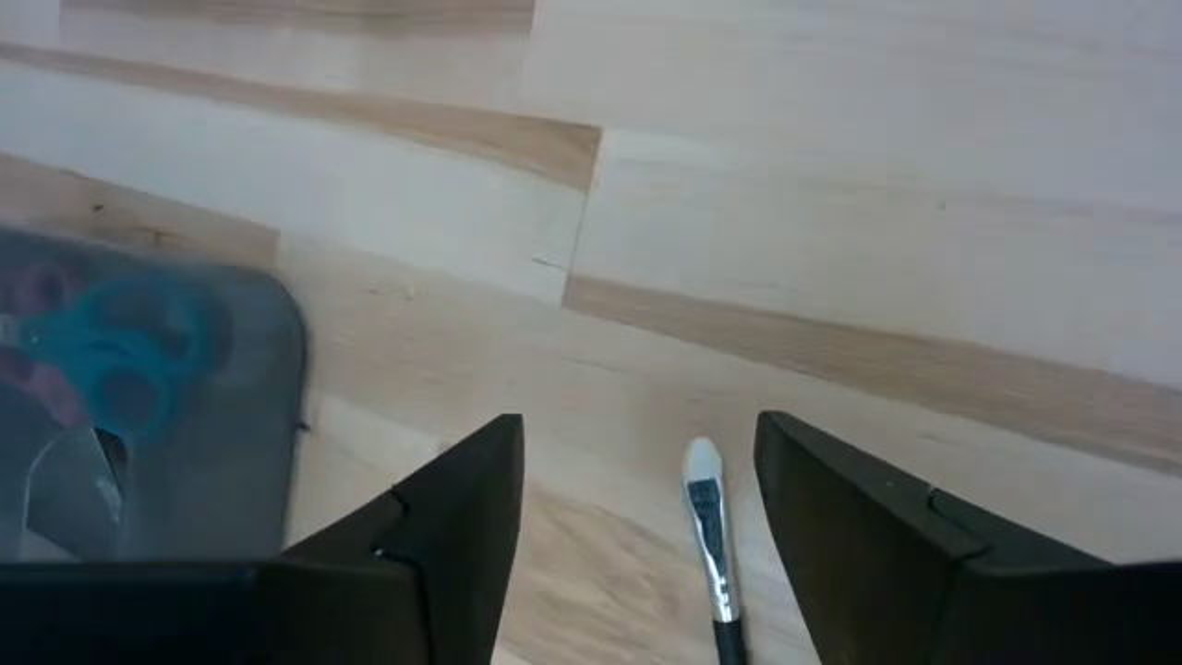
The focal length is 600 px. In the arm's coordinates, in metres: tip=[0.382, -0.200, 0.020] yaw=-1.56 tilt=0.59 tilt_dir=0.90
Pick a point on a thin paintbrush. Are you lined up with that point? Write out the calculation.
Thin paintbrush: at (710, 536)
Where the gripper would land: (699, 423)
Error right in the image: about 0.003 m
Error up in the image: about -0.025 m
Image right, in the arm's axes = (cos(yaw), sin(yaw)) = (cos(-1.56), sin(-1.56)) = (0.011, -1.000)
Image up, in the arm's axes = (-sin(yaw), cos(yaw)) = (1.000, 0.011)
Move = error right * image right + error up * image up = 0.003 * (0.011, -1.000) + (-0.025) * (1.000, 0.011) = (-0.025, -0.003) m
Goal = tip + move = (0.382, -0.200) + (-0.025, -0.003) = (0.357, -0.203) m
Length of the move = sqrt((-0.025)^2 + (-0.003)^2) = 0.025 m
Lined up (within 0.02 m)? 0.025 >= 0.02, so no
